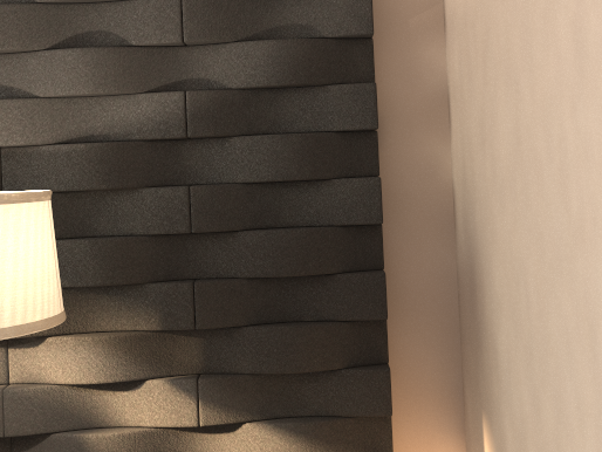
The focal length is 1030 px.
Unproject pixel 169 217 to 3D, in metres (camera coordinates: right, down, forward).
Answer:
(-0.27, -0.02, 2.17)

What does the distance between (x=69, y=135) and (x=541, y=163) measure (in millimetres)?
1230

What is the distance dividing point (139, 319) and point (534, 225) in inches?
43.5

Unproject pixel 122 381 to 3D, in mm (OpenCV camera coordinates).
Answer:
(-367, 316, 2185)

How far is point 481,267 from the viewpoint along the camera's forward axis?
1.84 metres

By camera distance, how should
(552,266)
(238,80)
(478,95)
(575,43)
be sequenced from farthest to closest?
(238,80), (478,95), (552,266), (575,43)

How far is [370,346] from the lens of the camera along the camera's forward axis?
221 cm

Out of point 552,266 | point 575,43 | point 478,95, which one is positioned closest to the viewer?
point 575,43

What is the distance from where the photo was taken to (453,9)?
2031 mm

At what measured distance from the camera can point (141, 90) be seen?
2169 millimetres

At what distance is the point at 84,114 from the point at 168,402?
63cm

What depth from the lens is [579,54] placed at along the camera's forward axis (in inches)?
40.1

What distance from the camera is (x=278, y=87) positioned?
2169mm

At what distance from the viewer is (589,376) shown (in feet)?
3.50

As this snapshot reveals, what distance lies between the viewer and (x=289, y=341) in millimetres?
2169

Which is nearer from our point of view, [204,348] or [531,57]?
[531,57]

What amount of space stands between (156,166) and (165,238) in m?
0.15

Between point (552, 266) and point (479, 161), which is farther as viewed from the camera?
point (479, 161)

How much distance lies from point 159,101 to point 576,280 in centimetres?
125

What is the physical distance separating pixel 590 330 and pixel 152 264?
4.24ft

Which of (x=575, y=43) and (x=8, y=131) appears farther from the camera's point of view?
(x=8, y=131)

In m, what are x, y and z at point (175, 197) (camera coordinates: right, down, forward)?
(-0.26, -0.06, 2.16)

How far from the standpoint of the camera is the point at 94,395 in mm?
2223
